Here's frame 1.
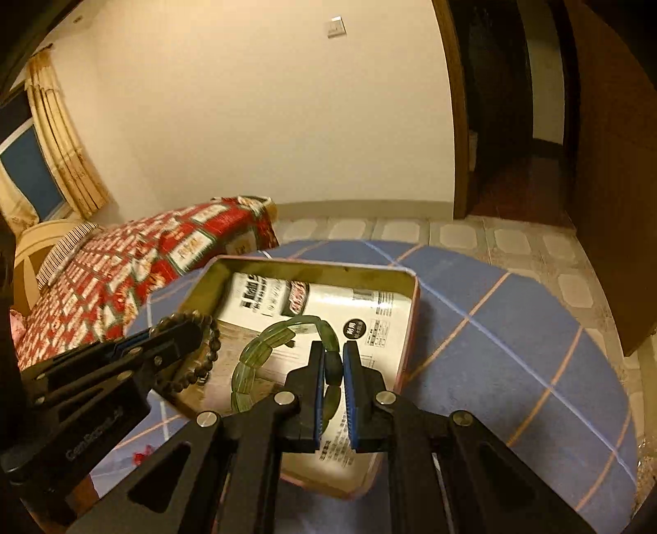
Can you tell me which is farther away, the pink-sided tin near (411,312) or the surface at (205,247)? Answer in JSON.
{"result": "surface at (205,247)"}
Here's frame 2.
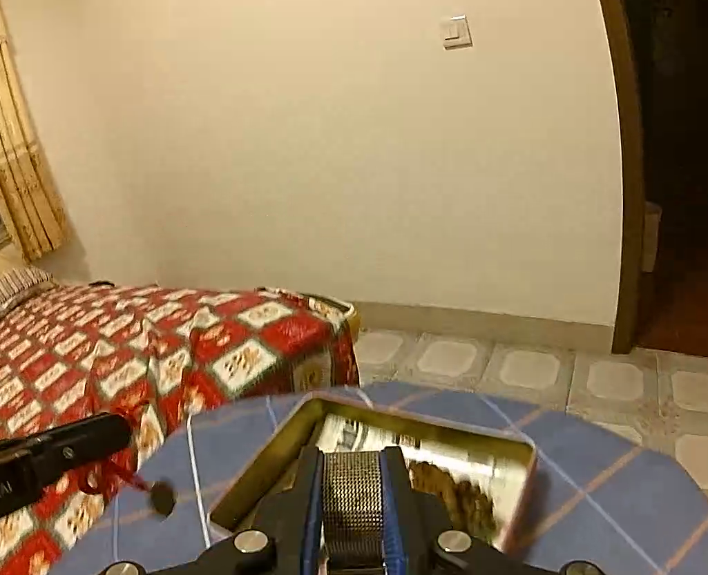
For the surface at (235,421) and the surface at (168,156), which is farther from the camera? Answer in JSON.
{"result": "surface at (168,156)"}
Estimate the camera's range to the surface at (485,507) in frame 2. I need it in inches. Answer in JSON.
{"result_in": 9.2}
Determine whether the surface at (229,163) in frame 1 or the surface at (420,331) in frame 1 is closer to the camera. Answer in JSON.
{"result": "surface at (420,331) in frame 1"}
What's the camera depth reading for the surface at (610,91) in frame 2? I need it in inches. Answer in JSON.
{"result_in": 36.0}
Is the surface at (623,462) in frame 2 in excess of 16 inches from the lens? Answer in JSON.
{"result": false}
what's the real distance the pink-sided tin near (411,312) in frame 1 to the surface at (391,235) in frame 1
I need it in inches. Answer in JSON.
{"result_in": 44.7}
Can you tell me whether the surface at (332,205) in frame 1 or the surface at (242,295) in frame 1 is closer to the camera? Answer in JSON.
{"result": "surface at (242,295) in frame 1"}
